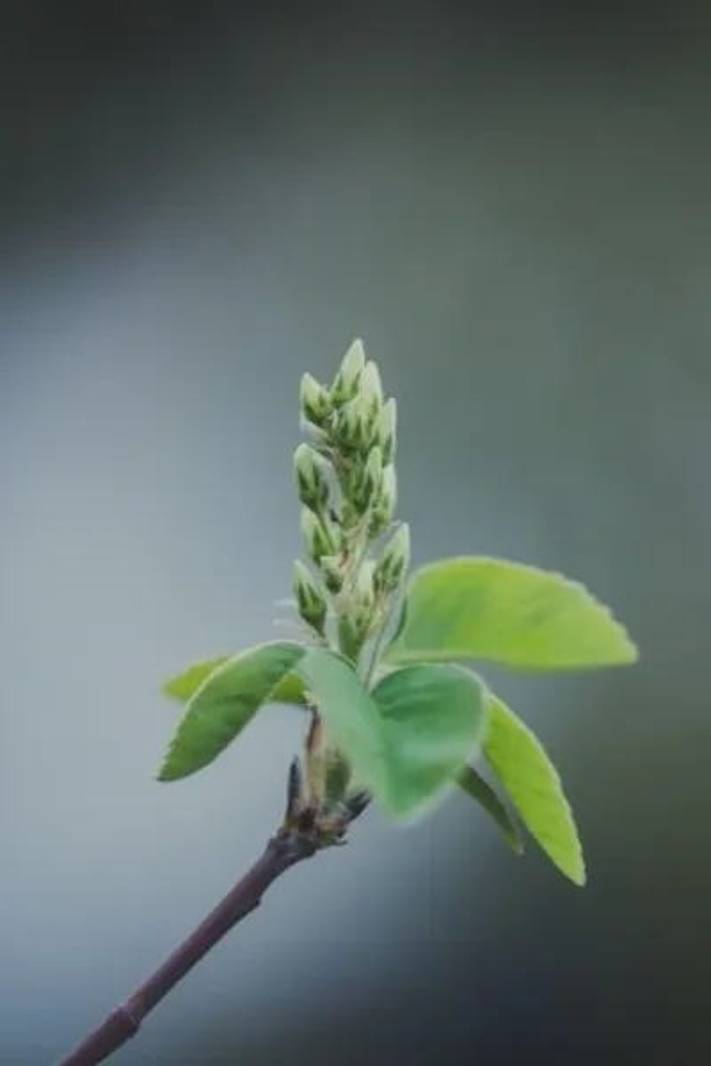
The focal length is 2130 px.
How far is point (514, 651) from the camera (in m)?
0.23
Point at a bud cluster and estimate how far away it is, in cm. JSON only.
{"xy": [347, 501], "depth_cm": 23.2}
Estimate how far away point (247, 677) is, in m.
0.22
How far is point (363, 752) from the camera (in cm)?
20.7
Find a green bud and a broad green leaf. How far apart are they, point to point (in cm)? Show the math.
Green bud: pixel (308, 597), depth: about 23.5 cm
Broad green leaf: pixel (507, 619), depth: about 23.2 cm
Offset across the image: about 2.2 cm
Depth offset = 23.5 - 23.2 = 0.3 cm
Distance = sqrt(offset across the image^2 + depth offset^2) = sqrt(2.2^2 + 0.3^2) = 2.2 cm
